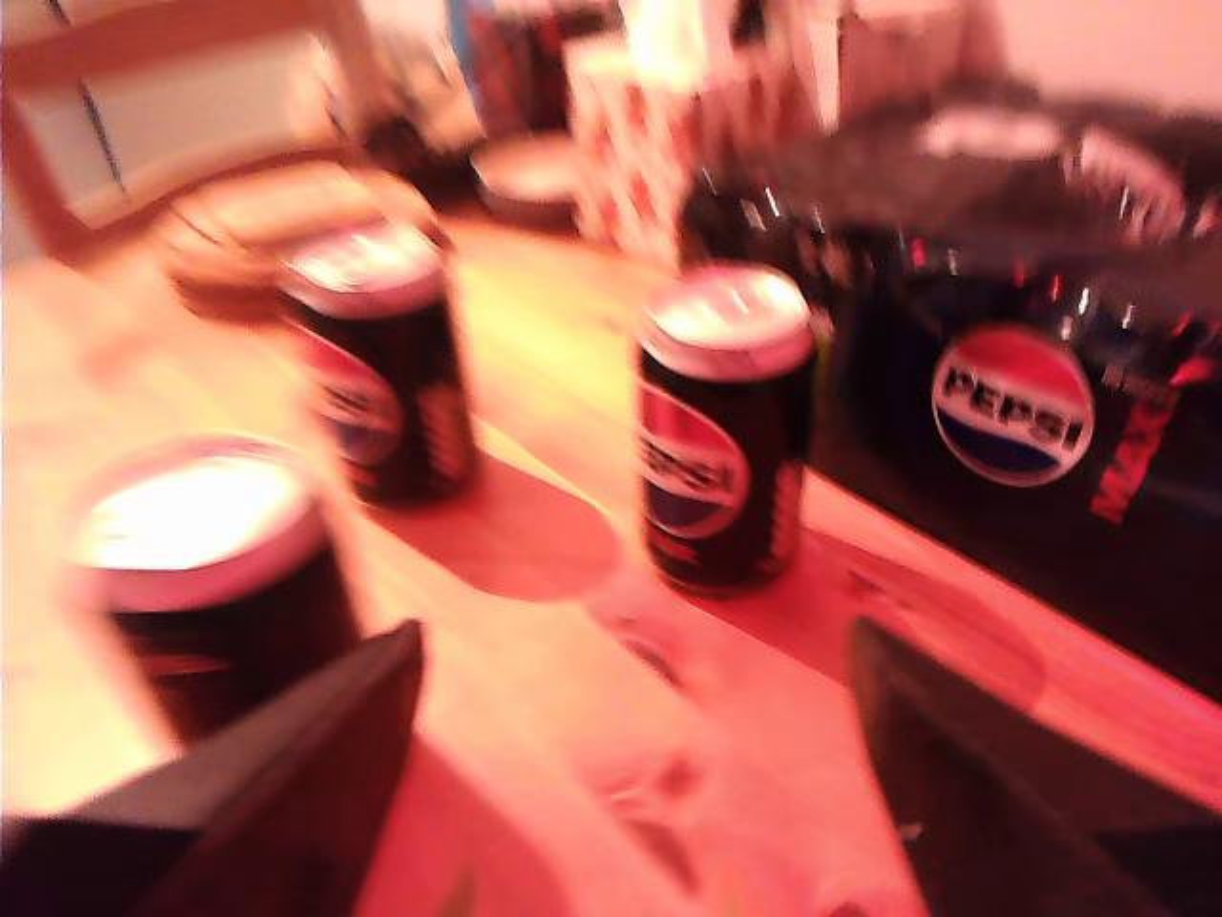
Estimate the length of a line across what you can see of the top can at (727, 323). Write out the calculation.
True size ≈ 5.6 cm
Edges: (646, 323), (812, 323)
Apparent size = 812 − 646 = 166 px
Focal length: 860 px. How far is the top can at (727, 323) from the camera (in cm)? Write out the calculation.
Distance from the camera = focal length × true size ÷ apparent size = 860 × 5.6 ÷ 166 = 29.0 cm
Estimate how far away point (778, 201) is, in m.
0.371
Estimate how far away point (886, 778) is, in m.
0.117
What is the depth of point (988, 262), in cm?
31.0
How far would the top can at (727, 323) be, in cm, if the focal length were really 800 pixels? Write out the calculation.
Distance from the camera = focal length × true size ÷ apparent size = 800 × 5.6 ÷ 166 = 27.0 cm
